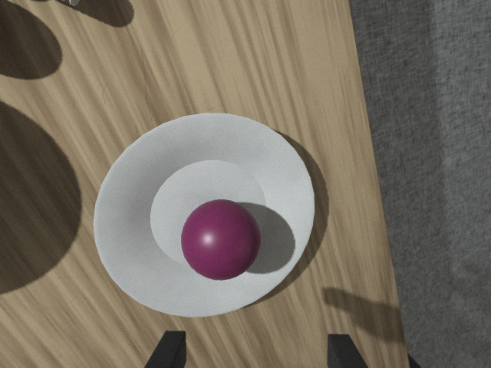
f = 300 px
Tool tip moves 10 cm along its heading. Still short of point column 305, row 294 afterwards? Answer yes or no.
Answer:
Yes.
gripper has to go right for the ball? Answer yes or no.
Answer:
No.
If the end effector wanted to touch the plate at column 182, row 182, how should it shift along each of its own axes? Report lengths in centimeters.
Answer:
Left 5.5 cm / up 6.3 cm / forward 9.8 cm.
